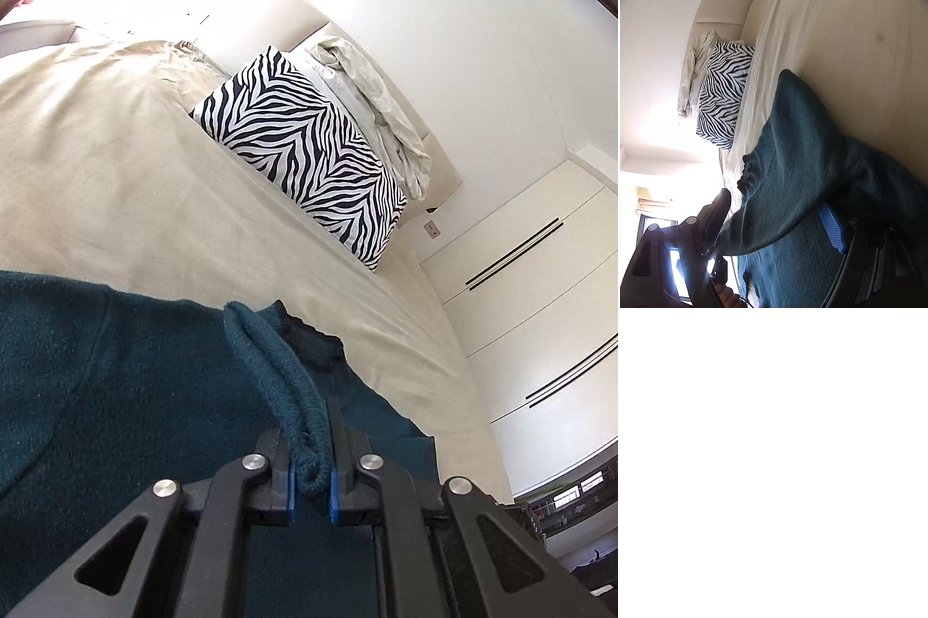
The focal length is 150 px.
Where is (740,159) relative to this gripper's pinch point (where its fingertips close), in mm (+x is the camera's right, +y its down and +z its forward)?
(-115, -19, 365)

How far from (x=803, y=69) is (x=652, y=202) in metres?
3.354

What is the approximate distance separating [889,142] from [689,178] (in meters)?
2.477

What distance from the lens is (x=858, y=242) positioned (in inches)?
2.21

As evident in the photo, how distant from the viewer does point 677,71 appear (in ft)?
4.409

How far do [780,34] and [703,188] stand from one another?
2488mm

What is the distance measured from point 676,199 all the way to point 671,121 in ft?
4.820

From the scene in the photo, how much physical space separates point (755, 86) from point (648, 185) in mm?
2772

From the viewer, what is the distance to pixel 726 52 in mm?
551

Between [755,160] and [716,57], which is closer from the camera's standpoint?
[755,160]

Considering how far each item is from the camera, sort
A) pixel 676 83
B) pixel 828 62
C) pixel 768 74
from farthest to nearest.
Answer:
pixel 676 83 > pixel 768 74 > pixel 828 62

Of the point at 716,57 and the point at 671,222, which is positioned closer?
the point at 716,57

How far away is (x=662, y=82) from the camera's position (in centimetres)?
135.2

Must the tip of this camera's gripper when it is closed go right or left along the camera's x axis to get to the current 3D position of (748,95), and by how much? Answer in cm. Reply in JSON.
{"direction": "left", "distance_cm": 8.5}

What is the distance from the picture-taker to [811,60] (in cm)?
14.0

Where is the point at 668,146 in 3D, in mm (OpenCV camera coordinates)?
(-1741, -129, 1964)

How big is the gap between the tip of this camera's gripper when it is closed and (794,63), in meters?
0.174

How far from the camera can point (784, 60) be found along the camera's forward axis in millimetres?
209

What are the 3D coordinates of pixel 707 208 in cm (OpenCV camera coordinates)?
(-4.5, 3.7, 8.7)

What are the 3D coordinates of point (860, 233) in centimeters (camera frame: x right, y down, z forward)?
(4.8, 4.4, 6.2)

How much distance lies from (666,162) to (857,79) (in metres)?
2.800

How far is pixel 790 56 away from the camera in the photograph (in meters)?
0.189

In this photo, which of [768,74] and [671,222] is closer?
[768,74]

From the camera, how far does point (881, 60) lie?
0.062m

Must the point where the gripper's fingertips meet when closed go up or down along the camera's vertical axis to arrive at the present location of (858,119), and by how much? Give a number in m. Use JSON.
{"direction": "up", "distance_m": 0.062}

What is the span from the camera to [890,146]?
70 mm

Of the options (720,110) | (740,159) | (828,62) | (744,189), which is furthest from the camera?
(720,110)
